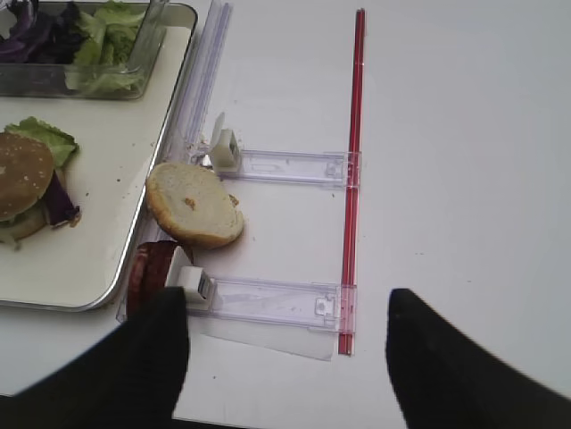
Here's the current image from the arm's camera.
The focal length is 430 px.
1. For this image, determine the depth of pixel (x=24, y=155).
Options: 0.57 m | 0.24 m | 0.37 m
0.37 m
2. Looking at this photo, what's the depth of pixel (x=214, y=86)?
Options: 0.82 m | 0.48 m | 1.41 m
0.48 m
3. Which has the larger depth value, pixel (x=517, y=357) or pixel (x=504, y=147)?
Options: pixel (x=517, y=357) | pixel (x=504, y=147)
pixel (x=504, y=147)
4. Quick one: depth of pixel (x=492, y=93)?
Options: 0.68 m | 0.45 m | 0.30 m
0.45 m
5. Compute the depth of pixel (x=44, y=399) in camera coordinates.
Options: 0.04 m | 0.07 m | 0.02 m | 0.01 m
0.07 m
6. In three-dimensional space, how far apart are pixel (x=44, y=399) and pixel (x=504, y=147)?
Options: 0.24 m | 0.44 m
0.44 m
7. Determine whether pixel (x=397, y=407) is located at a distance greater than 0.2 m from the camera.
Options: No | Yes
Yes
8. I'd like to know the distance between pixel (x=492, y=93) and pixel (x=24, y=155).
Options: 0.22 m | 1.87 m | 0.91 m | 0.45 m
0.45 m
